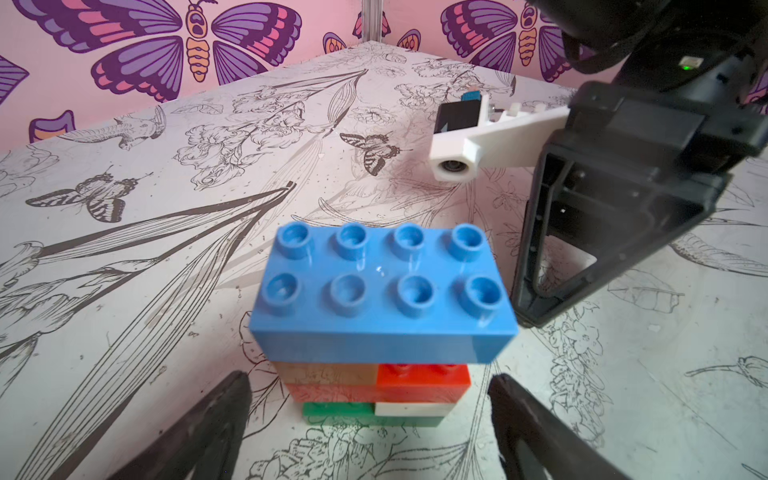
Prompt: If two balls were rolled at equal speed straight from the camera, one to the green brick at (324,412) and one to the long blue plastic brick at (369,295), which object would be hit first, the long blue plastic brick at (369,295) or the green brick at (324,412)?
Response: the long blue plastic brick

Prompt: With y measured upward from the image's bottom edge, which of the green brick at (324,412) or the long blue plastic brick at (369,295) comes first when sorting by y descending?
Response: the long blue plastic brick

